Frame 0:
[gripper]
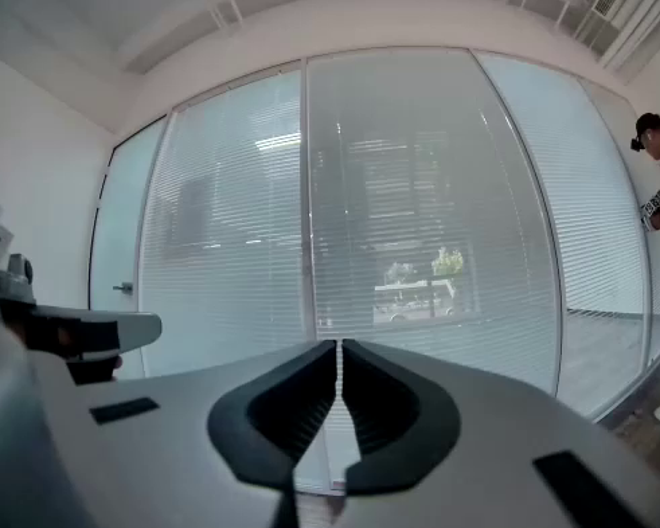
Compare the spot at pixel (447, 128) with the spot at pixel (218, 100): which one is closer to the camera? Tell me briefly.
Should be the spot at pixel (447, 128).
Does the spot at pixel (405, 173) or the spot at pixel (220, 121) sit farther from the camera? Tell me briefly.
The more distant is the spot at pixel (220, 121).
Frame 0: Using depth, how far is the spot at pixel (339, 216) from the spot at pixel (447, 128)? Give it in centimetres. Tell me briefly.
Roughly 75.4cm in a straight line.
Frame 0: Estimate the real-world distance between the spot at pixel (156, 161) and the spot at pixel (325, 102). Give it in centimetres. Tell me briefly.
Around 130.4cm.
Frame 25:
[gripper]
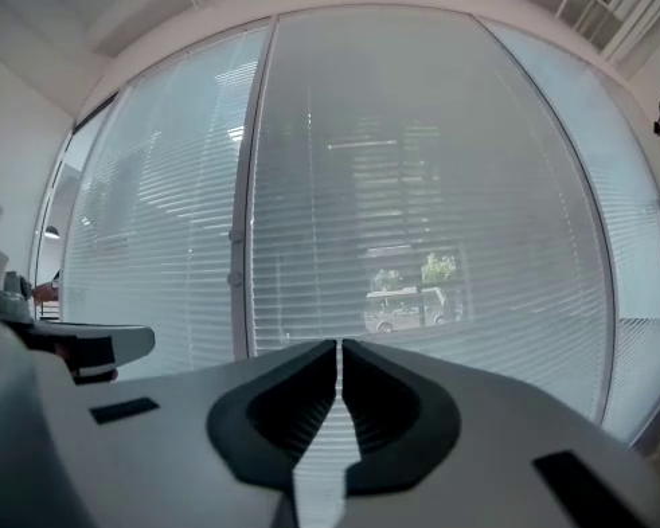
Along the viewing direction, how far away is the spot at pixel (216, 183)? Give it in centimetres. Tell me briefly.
Roughly 25.0cm from the viewpoint.
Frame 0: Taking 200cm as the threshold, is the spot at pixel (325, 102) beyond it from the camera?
No
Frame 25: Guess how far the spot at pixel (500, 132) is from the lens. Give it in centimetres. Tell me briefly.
Around 21.8cm.
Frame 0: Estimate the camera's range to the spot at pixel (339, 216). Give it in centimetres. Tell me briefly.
That's 87.9cm.
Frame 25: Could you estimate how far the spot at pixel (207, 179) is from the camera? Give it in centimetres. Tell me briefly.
The depth is 25.3cm.
